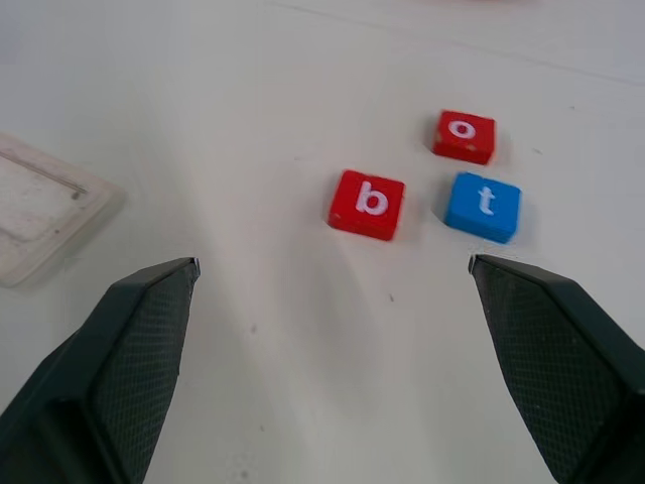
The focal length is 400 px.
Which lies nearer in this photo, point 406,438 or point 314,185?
point 406,438

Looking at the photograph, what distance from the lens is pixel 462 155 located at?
0.214 meters

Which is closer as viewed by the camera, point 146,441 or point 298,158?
point 146,441

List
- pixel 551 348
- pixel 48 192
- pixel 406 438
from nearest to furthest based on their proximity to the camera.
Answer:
1. pixel 551 348
2. pixel 406 438
3. pixel 48 192

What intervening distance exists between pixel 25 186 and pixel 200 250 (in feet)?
0.321

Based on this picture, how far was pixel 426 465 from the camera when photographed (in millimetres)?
132

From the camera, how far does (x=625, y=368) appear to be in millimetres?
58

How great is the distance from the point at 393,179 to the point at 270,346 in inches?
3.82

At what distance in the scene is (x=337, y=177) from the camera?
210mm

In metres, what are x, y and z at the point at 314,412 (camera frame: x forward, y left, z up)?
(0.146, 0.001, -0.063)

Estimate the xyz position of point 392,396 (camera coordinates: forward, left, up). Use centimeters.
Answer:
(14.8, -2.8, -5.8)

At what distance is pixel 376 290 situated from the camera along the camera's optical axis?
0.177 meters

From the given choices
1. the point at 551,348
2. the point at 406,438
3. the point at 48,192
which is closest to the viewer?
the point at 551,348

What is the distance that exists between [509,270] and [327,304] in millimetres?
96

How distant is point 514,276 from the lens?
0.084 m

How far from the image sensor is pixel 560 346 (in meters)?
0.068

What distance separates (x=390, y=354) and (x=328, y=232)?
2.54 inches

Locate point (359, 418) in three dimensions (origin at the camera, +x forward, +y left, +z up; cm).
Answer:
(14.5, -1.5, -6.5)

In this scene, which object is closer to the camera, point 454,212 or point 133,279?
point 133,279

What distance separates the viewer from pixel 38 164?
0.205 m

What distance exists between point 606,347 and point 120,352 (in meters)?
0.076

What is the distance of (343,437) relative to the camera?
14.2 cm
